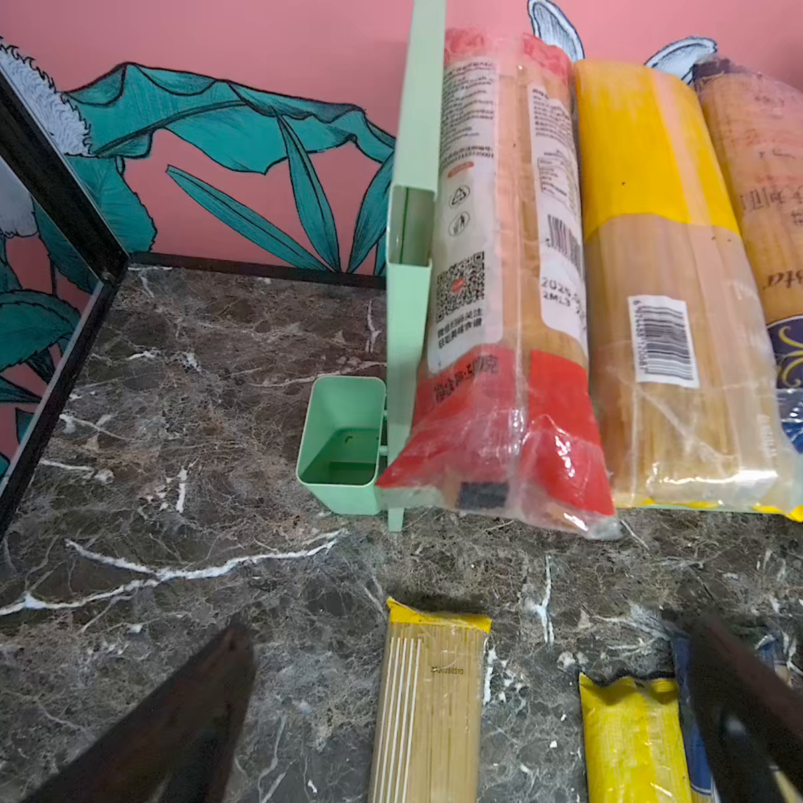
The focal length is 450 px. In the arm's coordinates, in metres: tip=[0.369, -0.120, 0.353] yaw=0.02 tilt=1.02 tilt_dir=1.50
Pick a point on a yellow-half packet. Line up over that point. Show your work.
Yellow-half packet: pixel (433, 662)
Going straight down, the gripper lands at: (405, 673)
Gap right in the image ≈ 0.022 m
Gap up in the image ≈ 0.007 m
Image right, in the arm's axes = (cos(yaw), sin(yaw)) = (cos(0.02), sin(0.02)) = (1.000, 0.020)
Image up, in the arm's axes = (-sin(yaw), cos(yaw)) = (-0.020, 1.000)
Move = gap right × image right + gap up × image up = 0.022 × (1.000, 0.020) + 0.007 × (-0.020, 1.000) = (0.022, 0.007) m
New position = tip + move = (0.369, -0.120) + (0.022, 0.007) = (0.391, -0.113) m
Distance to move = √(0.022² + 0.007²) = 0.023 m
Lined up to begin with (within 0.02 m)? 0.023 ≥ 0.02, so no
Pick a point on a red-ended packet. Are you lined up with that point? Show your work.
Red-ended packet: pixel (500, 453)
Going straight down, the gripper lands at: (405, 673)
Gap right in the image ≈ 0.016 m
Gap up in the image ≈ 0.053 m
Image right, in the arm's axes = (cos(yaw), sin(yaw)) = (cos(0.02), sin(0.02)) = (1.000, 0.020)
Image up, in the arm's axes = (-sin(yaw), cos(yaw)) = (-0.020, 1.000)
Move = gap right × image right + gap up × image up = 0.016 × (1.000, 0.020) + 0.053 × (-0.020, 1.000) = (0.015, 0.053) m
New position = tip + move = (0.369, -0.120) + (0.015, 0.053) = (0.384, -0.067) m
Distance to move = √(0.015² + 0.053²) = 0.055 m
Lined up (within 0.02 m)? 0.055 ≥ 0.02, so no
